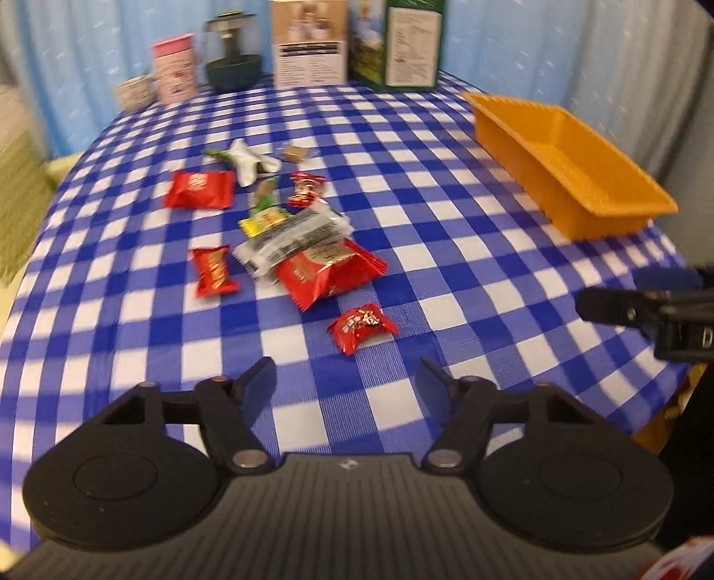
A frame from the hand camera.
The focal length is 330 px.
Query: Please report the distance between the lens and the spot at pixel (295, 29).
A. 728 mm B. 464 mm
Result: B.
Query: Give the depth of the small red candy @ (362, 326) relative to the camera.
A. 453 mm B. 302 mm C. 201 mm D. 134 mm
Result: C.
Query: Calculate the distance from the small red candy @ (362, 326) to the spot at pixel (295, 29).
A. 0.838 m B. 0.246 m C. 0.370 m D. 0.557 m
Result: D.
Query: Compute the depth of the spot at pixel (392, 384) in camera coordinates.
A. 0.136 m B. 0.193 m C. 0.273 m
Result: B.
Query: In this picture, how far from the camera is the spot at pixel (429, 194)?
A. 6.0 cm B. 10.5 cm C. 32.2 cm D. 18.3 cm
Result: C.
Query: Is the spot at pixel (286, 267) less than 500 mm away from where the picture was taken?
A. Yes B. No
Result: A.
